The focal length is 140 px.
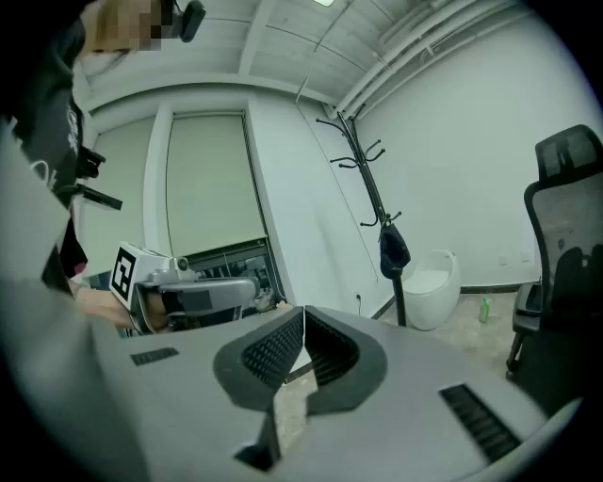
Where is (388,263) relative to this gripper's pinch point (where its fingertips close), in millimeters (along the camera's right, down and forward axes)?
(400, 61, 484)

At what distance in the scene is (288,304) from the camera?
112.9 centimetres

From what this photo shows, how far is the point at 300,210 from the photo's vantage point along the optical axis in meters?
1.149

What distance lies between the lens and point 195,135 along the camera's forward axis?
3.280ft

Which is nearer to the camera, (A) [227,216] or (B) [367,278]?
(A) [227,216]

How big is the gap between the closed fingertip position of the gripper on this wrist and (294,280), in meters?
0.970

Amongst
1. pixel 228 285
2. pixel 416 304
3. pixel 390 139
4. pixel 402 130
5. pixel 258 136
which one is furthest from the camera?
pixel 390 139

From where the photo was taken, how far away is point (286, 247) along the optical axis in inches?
41.44

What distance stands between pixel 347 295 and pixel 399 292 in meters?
0.625

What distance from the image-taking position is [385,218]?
648 mm

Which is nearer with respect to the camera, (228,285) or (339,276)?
(228,285)

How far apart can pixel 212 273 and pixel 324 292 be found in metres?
0.931

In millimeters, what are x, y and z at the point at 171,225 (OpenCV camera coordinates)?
(-1019, -100, 875)

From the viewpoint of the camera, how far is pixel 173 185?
90.0cm

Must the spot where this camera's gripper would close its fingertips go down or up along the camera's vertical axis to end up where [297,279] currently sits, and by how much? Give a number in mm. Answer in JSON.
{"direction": "down", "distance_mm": 256}

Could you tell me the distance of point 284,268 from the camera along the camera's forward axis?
106.1cm

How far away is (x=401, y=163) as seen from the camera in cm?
142.0

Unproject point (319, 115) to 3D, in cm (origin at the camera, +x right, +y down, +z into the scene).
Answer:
(22.0, -159.5, 149.8)

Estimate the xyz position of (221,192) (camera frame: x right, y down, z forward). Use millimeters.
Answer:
(-682, -386, 1075)

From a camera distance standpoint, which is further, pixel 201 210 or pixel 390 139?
pixel 390 139

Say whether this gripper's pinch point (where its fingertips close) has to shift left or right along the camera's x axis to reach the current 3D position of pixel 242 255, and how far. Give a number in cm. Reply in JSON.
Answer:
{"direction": "left", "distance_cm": 49.9}

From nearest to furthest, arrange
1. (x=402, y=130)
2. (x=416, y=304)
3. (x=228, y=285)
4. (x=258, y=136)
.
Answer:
(x=228, y=285) → (x=416, y=304) → (x=258, y=136) → (x=402, y=130)

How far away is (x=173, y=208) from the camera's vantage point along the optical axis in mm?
891

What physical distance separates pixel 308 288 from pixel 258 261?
48.7cm

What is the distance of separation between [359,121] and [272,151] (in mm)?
1597

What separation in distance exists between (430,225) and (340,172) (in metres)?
1.203

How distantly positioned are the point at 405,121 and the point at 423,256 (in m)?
1.582
